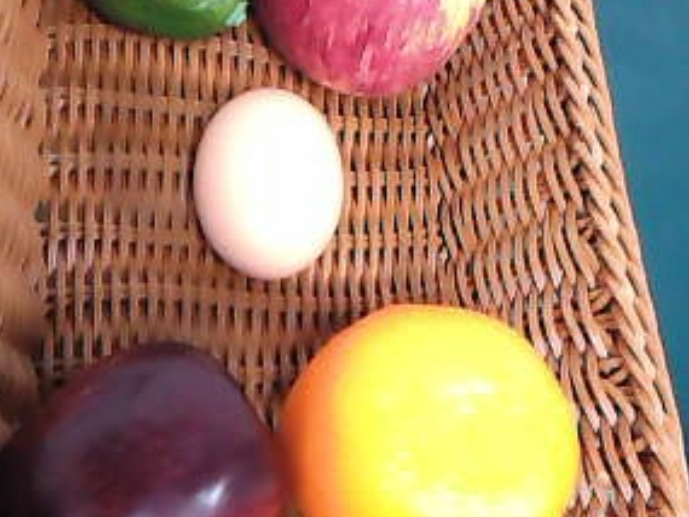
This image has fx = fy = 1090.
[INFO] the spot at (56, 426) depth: 24.4 cm
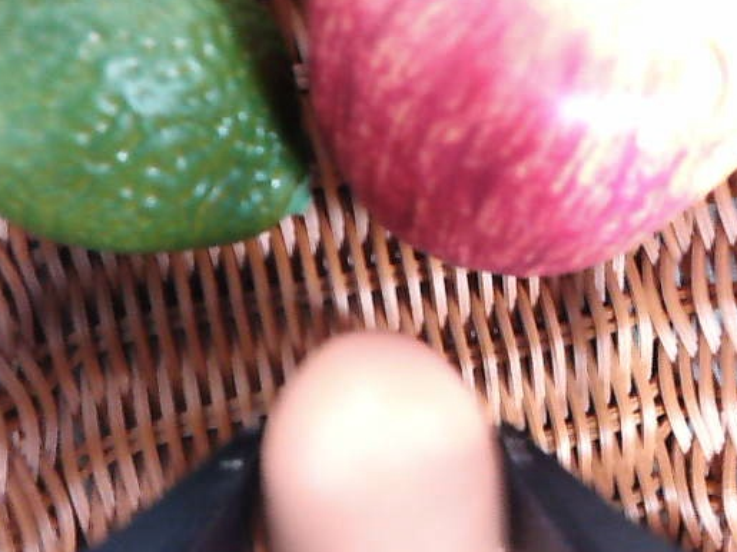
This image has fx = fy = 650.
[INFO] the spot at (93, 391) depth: 13.5 cm
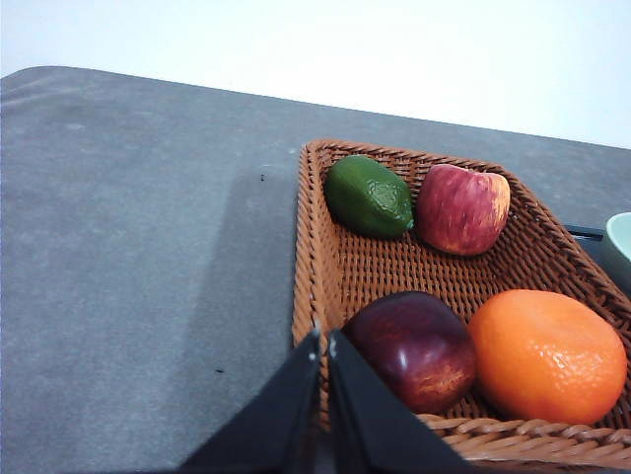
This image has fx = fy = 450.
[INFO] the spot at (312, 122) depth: 63.5 cm
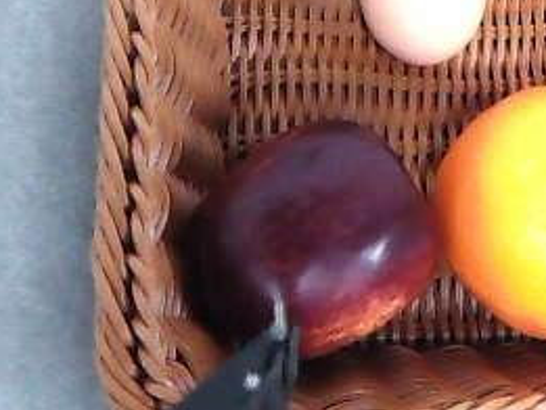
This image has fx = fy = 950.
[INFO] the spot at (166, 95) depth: 27.1 cm
